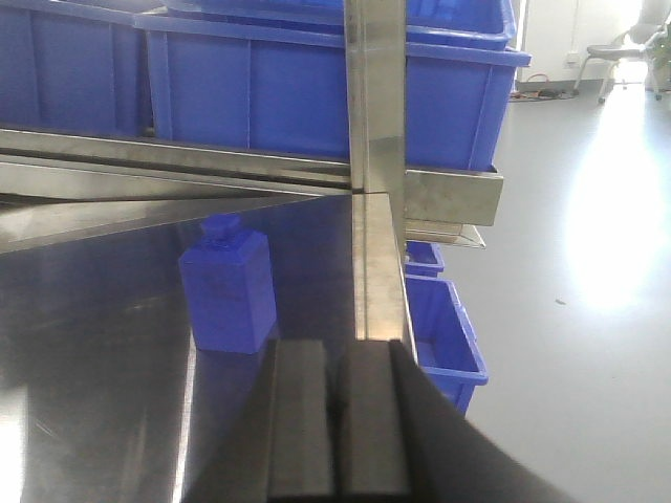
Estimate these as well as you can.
The table at pixel <375, 278> and pixel <524, 236>: which one is nearer to the camera? the table at pixel <375, 278>
Is pixel <593, 347> or pixel <610, 454> the nearer one? pixel <610, 454>
Judging from the image, how far is the table at pixel <375, 278> from pixel <610, 454>? 101.7 centimeters
How long would a straight line from pixel <629, 424> to pixel <316, 445> be? 138.4 centimeters
checking depth order, pixel <180, 28> or pixel <500, 321> nearer the camera? pixel <180, 28>
I'm trying to tell which is farther from the camera, pixel <316, 445> or pixel <629, 424>. pixel <629, 424>
